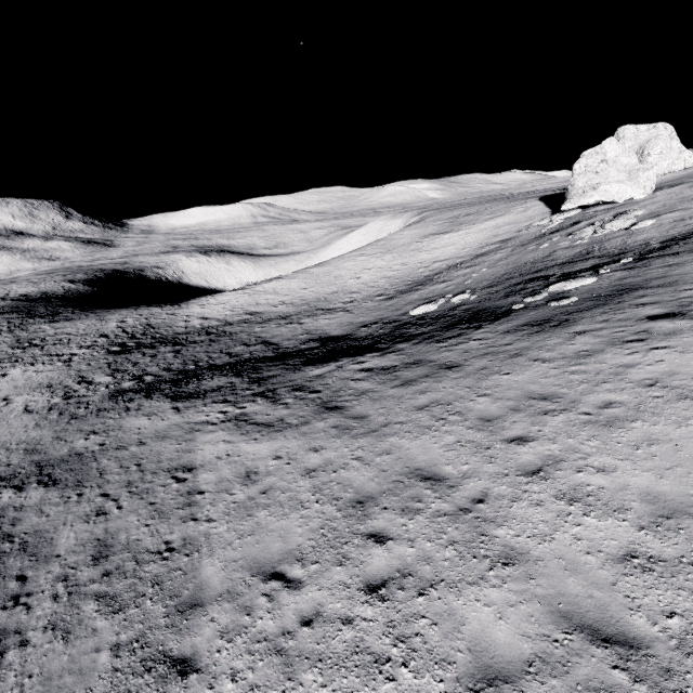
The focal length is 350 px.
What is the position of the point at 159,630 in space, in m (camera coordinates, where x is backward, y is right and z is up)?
(-7.05, -3.80, -5.79)

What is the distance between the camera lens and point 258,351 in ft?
87.7

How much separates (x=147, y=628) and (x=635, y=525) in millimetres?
9625

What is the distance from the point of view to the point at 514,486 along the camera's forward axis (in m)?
7.56

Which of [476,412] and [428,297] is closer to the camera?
[476,412]

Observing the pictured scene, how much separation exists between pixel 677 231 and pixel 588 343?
1541 cm

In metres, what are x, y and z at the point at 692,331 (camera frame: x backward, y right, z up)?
(-10.12, 10.11, 0.43)

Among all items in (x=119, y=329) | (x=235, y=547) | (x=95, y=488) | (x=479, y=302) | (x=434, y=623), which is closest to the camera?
(x=434, y=623)

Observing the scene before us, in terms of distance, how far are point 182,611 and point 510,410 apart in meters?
9.28

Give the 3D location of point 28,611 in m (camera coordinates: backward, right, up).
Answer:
(-8.34, -7.65, -6.37)

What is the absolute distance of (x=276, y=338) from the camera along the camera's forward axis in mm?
29984

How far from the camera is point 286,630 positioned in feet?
20.8

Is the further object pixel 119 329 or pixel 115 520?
pixel 119 329

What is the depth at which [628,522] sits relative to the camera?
20.3 feet

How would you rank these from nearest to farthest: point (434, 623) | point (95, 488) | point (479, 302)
1. point (434, 623)
2. point (95, 488)
3. point (479, 302)

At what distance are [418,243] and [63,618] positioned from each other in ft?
168

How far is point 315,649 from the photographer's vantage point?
5.92 m

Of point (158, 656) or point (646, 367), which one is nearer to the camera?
point (158, 656)

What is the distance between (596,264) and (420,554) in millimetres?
20080

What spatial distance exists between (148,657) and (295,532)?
3.40 metres

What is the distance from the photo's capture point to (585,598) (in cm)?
543

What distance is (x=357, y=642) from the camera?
5.82m

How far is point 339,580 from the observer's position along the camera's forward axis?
6.89m
